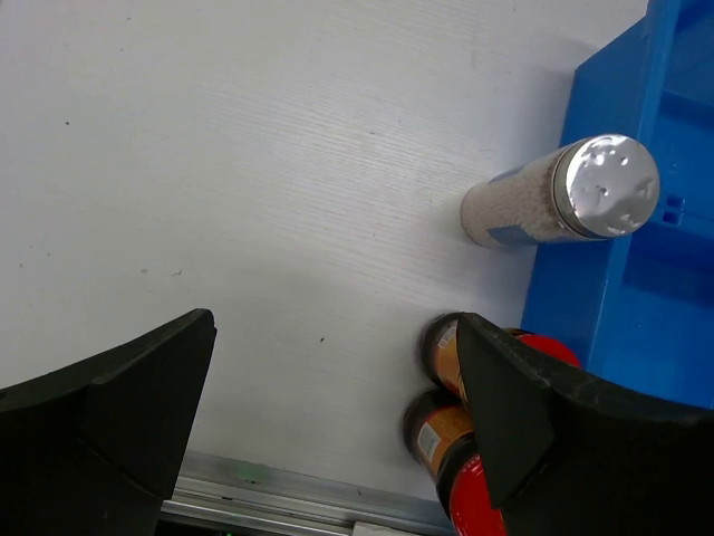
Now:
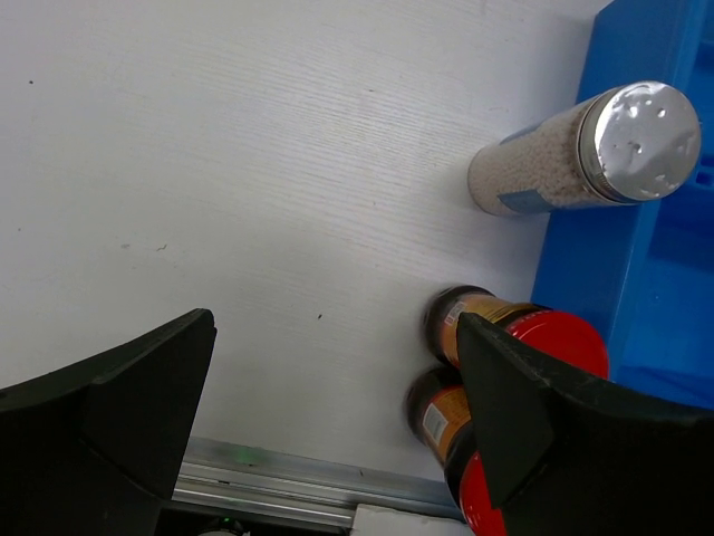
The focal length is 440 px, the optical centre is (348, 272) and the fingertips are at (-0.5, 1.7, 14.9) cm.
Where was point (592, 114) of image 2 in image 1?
[564, 161]
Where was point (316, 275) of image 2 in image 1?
[319, 300]
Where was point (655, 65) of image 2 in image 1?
[625, 116]
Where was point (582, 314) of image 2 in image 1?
[565, 339]
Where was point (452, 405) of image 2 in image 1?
[444, 424]
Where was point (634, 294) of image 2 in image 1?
[609, 321]
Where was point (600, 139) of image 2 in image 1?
[570, 183]
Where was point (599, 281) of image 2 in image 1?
[579, 310]
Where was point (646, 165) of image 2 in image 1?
[612, 206]
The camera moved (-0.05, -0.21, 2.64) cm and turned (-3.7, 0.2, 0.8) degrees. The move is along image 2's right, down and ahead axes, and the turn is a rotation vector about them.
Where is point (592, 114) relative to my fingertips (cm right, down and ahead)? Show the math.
Same point in image 1: (564, 161)
Lens distortion: small
With the camera's turn undone = (564, 161) rotated by (3.7, -0.2, -0.8) degrees = (564, 127)
Parallax in x = 564 - 592 = -28 px
Pixels from centre = 564 - 348 = 216 px
Depth = (focal length * move right - pixels from centre * move ahead) / parallax = (440 * (-0.05) - 216 * 2.64) / (-28) = (-22 - 570.24) / (-28) = -592.24 / (-28) = 21.2 cm
Right of the camera: about 12.0 cm
Down from the camera: about -7.7 cm
Offset = (right, down, depth) - fingertips = (12.0, -7.7, 21.2) - (-0.5, 1.7, 14.9) = (12.5, -9.4, 6.3) cm
Between the fingers? no
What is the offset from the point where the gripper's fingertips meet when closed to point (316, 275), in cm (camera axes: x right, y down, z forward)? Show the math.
Same point in image 1: (319, 300)
Lens distortion: small
With the camera's turn undone = (319, 300) rotated by (3.7, -0.2, -0.8) degrees = (318, 272)
Parallax in y = 272 - 275 = -3 px, too small to triangulate
Depth by eye: about 34.4 cm
Right of the camera = (x - centre x) * depth / focal length = (316 - 348) * 34.4 / 440 = -2.5 cm
Down from the camera = (y - centre y) * depth / focal length = (275 - 272) * 34.4 / 440 = 0.2 cm
Offset = (right, down, depth) - fingertips = (-2.5, 0.2, 34.4) - (-0.5, 1.7, 14.9) = (-2.0, -1.5, 19.5) cm
Between the fingers? no
